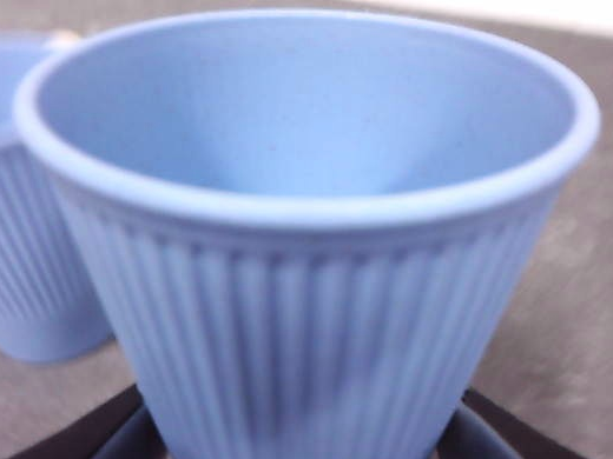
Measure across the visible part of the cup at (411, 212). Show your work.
Physical size ≈ 6.5 cm
Edge pixels: (123, 345), (598, 126)
Size in the image = √((598 − 123)² + (345 − 126)²) = 523 px
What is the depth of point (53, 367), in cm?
21.5
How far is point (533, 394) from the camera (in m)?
0.208
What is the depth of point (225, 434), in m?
0.076
